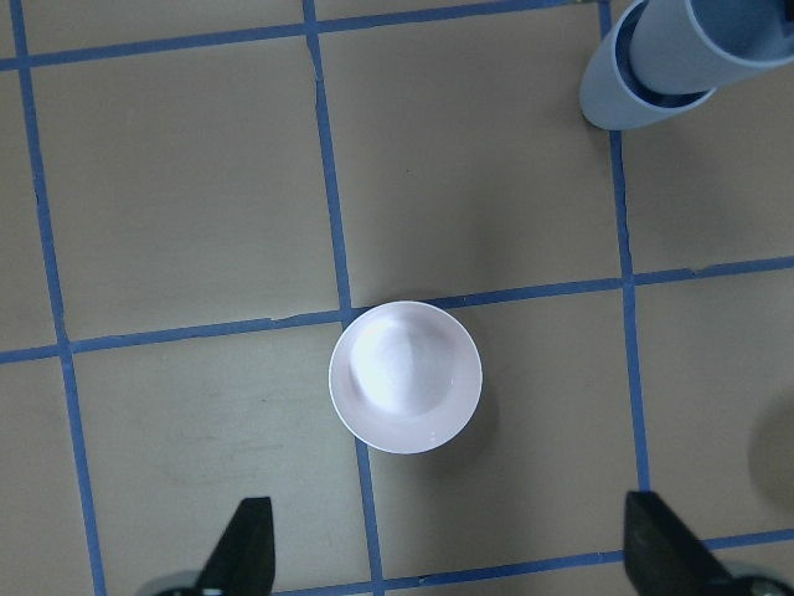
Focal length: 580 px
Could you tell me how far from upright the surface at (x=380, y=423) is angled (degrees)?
~22 degrees
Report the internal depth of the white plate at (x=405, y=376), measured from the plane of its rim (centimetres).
~4.2 centimetres
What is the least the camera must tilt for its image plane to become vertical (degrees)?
~87 degrees
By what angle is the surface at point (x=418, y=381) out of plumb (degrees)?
~88 degrees
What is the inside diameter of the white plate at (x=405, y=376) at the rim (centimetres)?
~11.2 centimetres
